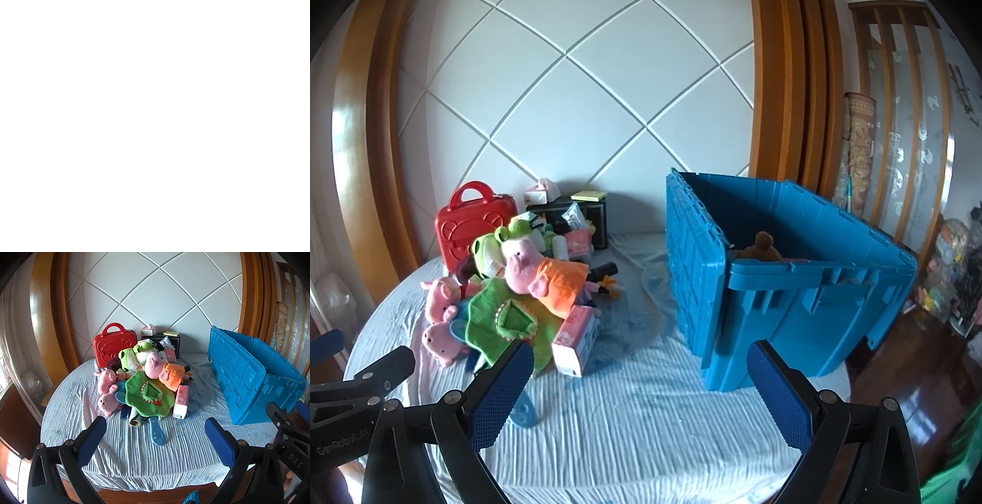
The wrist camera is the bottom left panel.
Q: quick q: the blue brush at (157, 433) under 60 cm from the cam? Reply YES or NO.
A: YES
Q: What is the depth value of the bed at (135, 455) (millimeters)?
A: 349 mm
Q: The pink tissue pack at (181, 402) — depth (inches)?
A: 17.5 in
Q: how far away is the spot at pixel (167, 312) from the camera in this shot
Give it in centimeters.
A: 78.8 cm
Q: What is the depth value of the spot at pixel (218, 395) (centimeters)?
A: 57.4 cm
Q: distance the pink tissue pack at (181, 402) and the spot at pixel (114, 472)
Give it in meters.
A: 0.352 m
